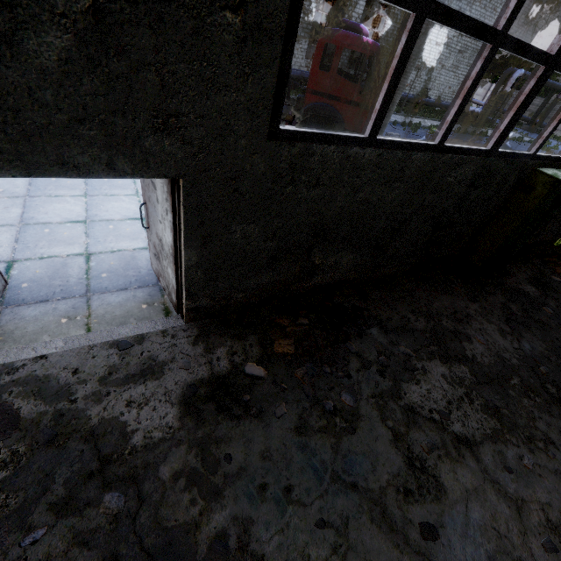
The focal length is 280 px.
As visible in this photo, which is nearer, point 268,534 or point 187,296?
point 268,534

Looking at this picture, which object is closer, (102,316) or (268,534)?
(268,534)

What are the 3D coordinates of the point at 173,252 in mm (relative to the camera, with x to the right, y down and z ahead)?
(-1316, -349, 3438)

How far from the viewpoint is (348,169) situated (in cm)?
343

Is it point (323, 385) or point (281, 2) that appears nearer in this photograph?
point (281, 2)

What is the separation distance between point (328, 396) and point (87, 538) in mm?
2722

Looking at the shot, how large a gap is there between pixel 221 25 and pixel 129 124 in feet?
3.23

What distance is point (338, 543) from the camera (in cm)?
268

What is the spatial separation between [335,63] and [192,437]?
9.88m

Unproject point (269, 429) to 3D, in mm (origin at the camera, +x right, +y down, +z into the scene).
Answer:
(-128, 1748, 3281)

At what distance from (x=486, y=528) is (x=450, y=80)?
41.8 m

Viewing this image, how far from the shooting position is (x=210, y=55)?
2.10m

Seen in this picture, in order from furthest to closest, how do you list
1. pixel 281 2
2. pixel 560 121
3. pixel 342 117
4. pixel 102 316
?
pixel 342 117
pixel 560 121
pixel 102 316
pixel 281 2

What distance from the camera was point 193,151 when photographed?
2512 millimetres

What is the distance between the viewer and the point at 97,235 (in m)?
5.21

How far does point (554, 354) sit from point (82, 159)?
7.83m

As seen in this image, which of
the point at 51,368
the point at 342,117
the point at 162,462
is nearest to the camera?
the point at 162,462

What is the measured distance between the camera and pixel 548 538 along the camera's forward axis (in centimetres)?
306

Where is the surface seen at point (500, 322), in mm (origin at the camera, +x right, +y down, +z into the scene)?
(4504, 851, 5730)

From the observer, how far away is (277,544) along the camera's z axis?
8.45ft

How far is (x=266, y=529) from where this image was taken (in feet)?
8.66

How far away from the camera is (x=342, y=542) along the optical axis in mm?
2686

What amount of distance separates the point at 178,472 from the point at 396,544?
7.45 feet
